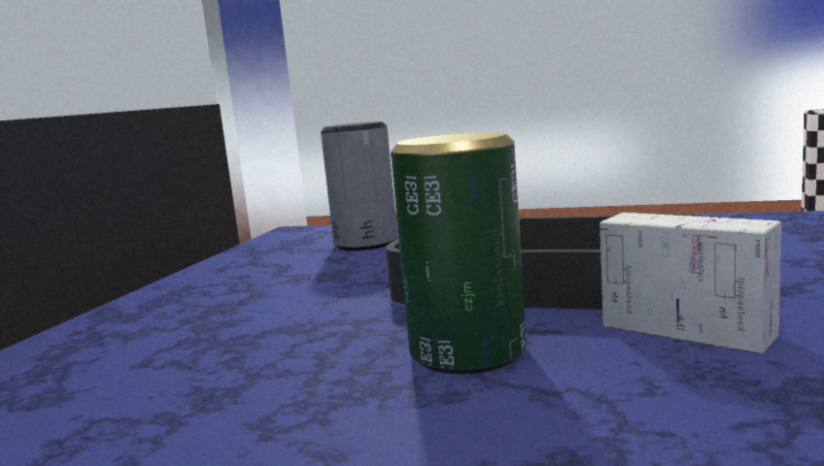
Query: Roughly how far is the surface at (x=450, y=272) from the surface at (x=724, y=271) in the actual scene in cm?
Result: around 14.3 centimetres
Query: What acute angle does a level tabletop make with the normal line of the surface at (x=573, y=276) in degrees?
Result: around 0°
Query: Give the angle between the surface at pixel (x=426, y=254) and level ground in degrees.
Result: around 90°
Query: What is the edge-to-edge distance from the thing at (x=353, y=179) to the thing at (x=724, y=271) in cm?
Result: around 29.3 centimetres
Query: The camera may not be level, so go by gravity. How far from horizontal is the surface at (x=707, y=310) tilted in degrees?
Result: around 90°
